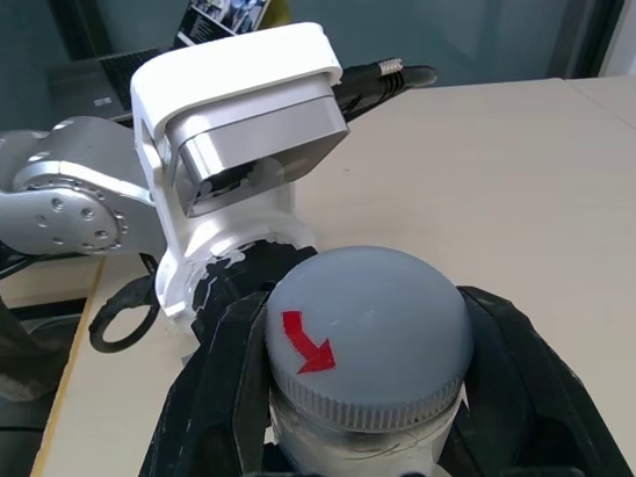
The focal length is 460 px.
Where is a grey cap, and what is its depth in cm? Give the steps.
Pixel: (371, 341)
Edges: (266, 339), (471, 339)
Apparent size = 471 - 266 = 205 px
Actual size ~ 4.8 cm
Distance = focal length * actual size / apparent size = 460 * 4.8 / 205 = 10.8 cm
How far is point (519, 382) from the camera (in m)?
0.087
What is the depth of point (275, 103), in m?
0.134
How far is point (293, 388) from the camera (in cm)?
10.0
